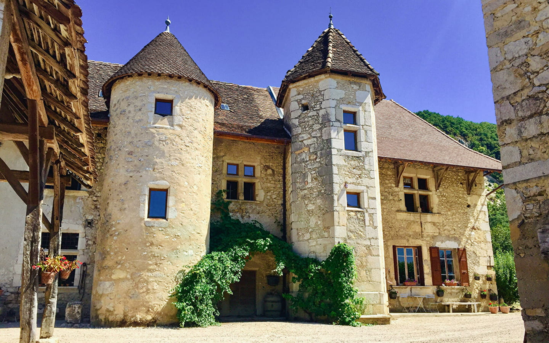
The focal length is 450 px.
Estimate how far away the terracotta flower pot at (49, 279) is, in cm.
622.7
